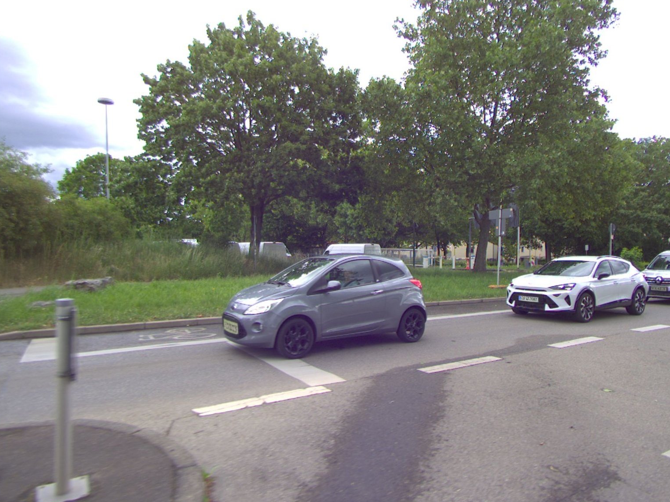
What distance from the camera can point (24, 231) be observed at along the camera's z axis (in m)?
13.9

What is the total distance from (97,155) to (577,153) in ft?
141

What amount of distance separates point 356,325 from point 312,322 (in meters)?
0.82

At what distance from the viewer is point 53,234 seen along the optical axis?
582 inches

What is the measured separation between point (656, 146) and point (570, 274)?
54.4 metres

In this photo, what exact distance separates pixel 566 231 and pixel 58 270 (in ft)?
149

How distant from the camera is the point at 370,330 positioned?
7.81m

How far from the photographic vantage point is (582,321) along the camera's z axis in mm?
9410

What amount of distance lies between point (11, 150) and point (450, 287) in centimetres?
1525

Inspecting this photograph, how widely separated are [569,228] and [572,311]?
35400 mm

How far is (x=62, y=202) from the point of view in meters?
15.8

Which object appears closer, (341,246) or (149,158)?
(149,158)

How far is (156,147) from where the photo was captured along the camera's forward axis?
21.4m

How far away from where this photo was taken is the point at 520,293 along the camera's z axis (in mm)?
10283

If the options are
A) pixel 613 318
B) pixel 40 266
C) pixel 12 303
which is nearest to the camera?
pixel 12 303

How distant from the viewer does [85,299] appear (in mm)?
9163

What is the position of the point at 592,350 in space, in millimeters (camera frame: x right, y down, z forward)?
(3920, 1462, 6560)

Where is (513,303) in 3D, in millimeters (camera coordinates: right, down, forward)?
(4431, 1258, 10696)

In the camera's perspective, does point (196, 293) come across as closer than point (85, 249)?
Yes

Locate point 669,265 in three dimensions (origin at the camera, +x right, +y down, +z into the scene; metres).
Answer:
(11.06, 0.46, 14.30)

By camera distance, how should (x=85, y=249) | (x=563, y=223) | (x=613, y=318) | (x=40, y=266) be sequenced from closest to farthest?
(x=613, y=318)
(x=40, y=266)
(x=85, y=249)
(x=563, y=223)

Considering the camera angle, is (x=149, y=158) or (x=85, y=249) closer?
(x=85, y=249)

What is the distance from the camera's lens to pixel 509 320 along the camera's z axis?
933cm
